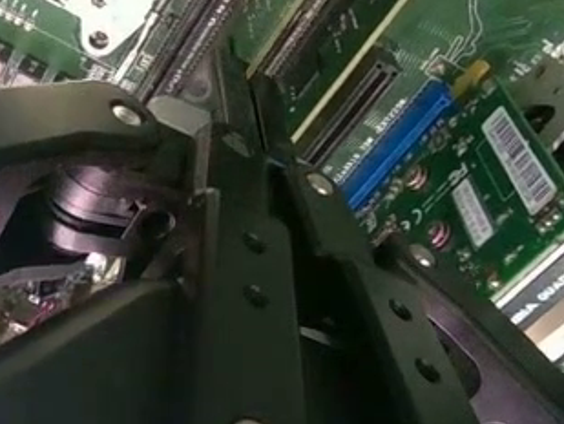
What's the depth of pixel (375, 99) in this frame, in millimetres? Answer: 197 mm
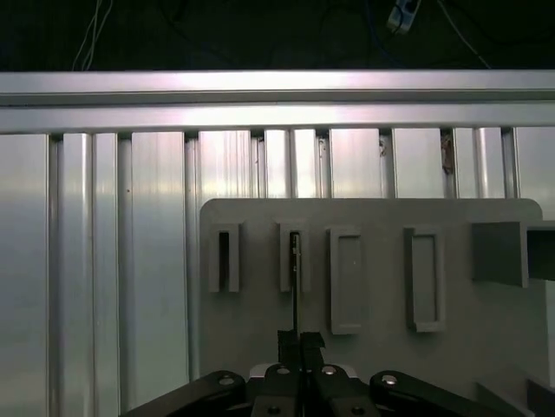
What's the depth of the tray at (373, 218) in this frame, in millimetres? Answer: 202 mm
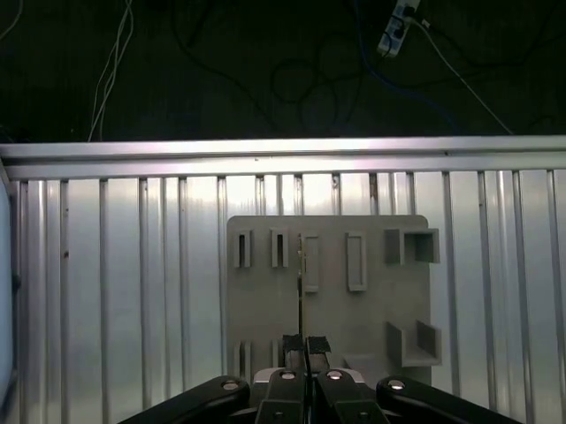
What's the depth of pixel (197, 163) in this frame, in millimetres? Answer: 363 mm
